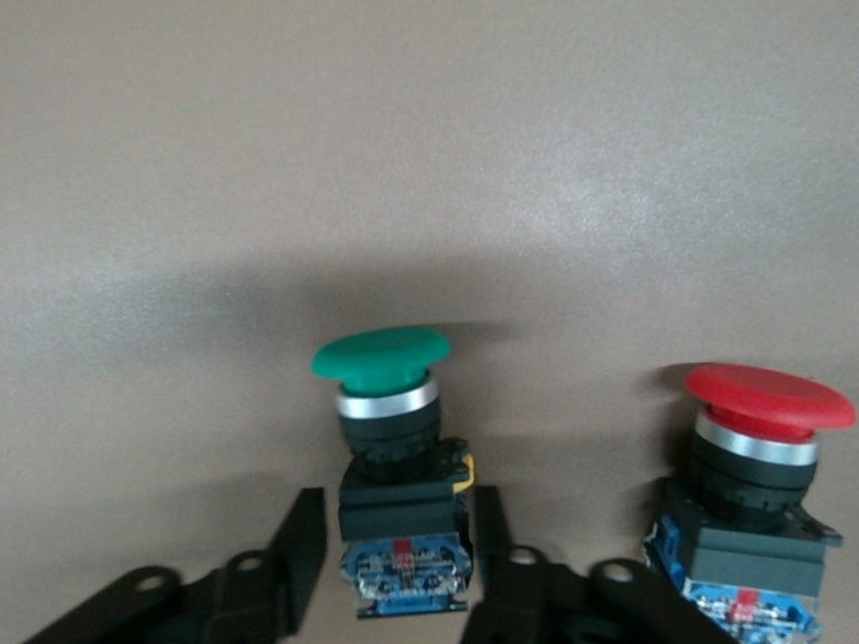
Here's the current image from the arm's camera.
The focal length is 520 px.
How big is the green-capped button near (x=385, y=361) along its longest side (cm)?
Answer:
4
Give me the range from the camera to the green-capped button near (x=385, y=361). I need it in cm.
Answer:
13
